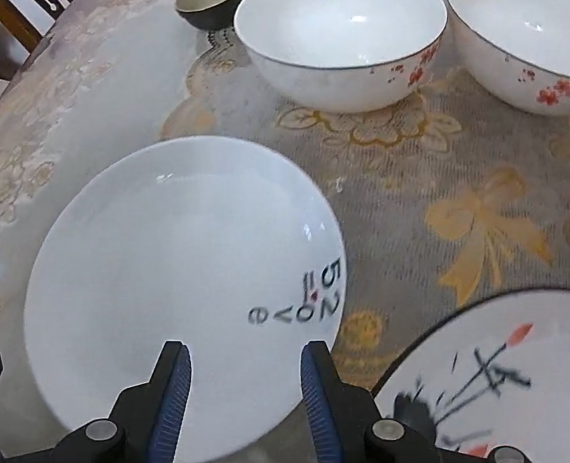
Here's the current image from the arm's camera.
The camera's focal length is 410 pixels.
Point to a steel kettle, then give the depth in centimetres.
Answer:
steel kettle not found
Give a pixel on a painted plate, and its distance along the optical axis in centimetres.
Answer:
(x=561, y=427), 14cm
